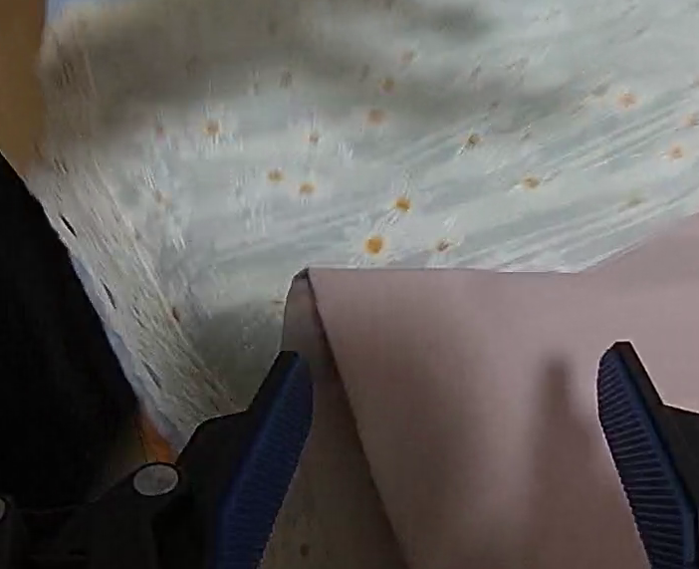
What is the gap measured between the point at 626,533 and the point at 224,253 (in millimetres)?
136

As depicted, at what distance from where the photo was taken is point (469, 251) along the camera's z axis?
0.579 feet

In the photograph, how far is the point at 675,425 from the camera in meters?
0.08

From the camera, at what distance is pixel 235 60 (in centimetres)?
22.0

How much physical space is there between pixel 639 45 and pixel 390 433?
0.19 metres

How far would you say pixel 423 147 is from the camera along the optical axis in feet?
0.65

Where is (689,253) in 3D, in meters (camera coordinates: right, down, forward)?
(0.106, -0.008, 0.171)

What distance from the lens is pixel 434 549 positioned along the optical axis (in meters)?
0.12

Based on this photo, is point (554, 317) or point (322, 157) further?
point (322, 157)

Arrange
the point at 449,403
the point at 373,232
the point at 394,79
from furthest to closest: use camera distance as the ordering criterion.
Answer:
the point at 394,79 → the point at 373,232 → the point at 449,403

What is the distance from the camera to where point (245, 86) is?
0.21 metres

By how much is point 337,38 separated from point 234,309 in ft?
0.38

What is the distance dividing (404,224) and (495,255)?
0.03 m

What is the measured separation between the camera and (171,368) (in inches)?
6.85

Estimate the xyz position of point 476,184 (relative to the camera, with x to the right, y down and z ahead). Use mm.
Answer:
(40, -31, 188)

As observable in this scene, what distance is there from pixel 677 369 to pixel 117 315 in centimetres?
16.1

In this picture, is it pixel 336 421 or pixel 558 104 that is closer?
pixel 336 421

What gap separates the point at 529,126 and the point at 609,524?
0.450ft

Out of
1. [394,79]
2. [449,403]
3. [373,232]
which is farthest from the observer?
[394,79]

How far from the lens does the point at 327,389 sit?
5.80 inches

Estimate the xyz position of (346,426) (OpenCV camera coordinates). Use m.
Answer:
(-0.002, 0.034, 0.143)

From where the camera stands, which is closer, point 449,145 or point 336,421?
point 336,421

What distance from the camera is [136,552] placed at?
2.64 inches
